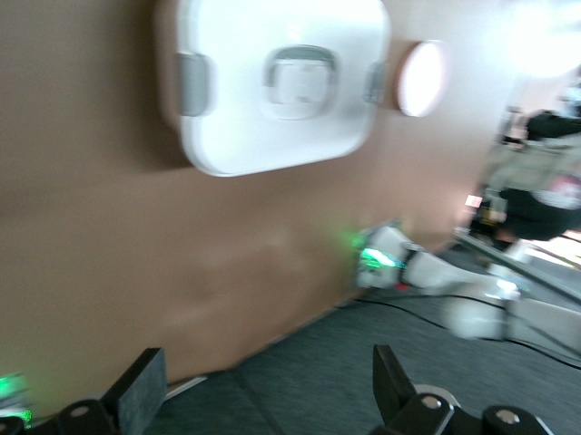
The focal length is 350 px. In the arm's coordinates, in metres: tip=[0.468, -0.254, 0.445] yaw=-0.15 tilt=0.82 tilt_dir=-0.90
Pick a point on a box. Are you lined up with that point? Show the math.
Box: at (281, 136)
Spot straight below the gripper: (69, 117)
Error right in the picture ~ 0.233 m
Error up in the picture ~ -0.042 m
Picture right, in the arm's axes = (cos(yaw), sin(yaw)) = (cos(-0.15), sin(-0.15)) = (0.989, -0.149)
Picture up, in the arm's axes = (-sin(yaw), cos(yaw)) = (0.149, 0.989)
Move = error right * picture right + error up * picture up = 0.233 * (0.989, -0.149) + (-0.042) * (0.149, 0.989) = (0.224, -0.076) m
Target = tip + move = (0.468, -0.254) + (0.224, -0.076) = (0.692, -0.330) m
Distance to move = sqrt(0.224**2 + (-0.076)**2) = 0.237 m
Lined up (within 0.02 m)? 0.237 >= 0.02, so no
